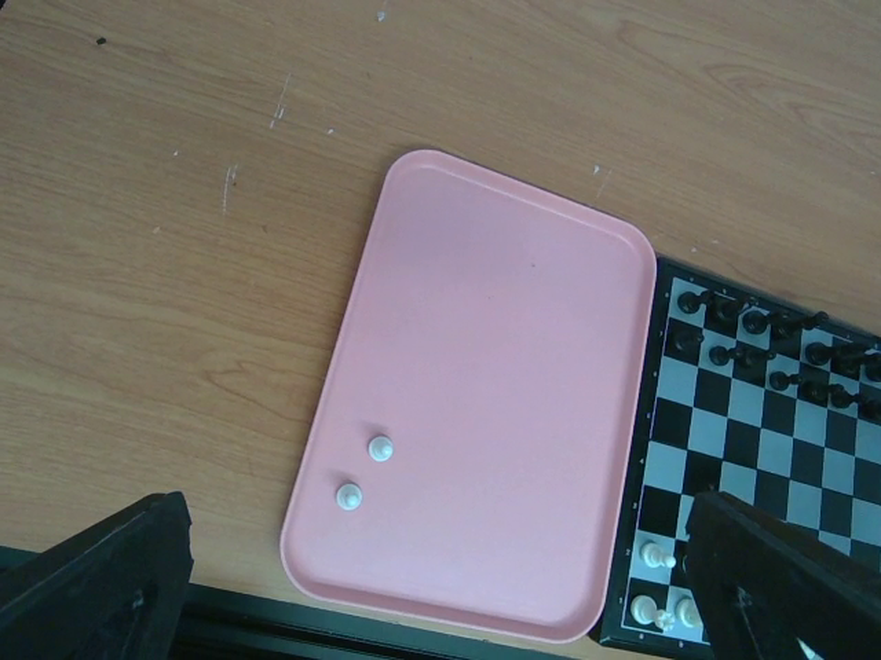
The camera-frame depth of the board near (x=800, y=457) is 0.417 m.
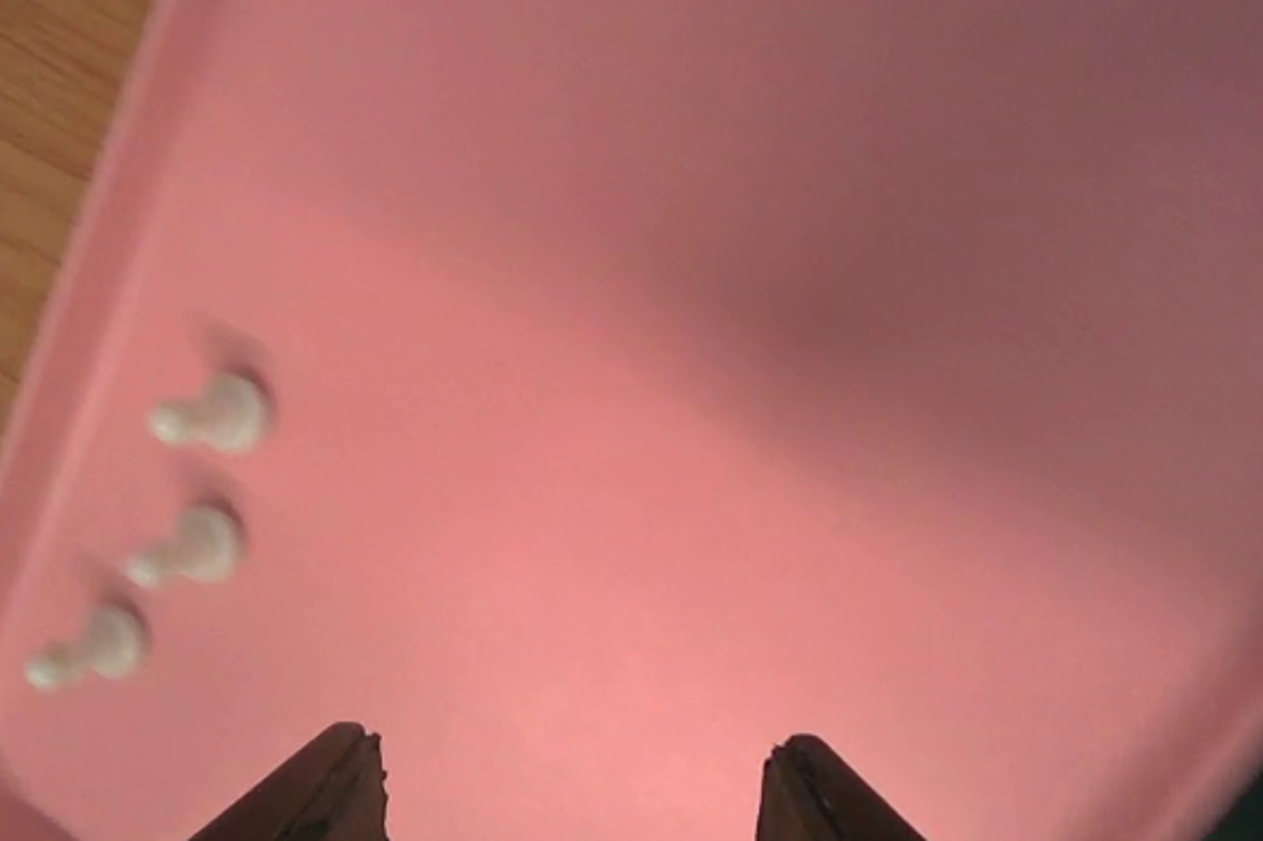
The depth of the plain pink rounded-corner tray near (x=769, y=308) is 0.156 m.
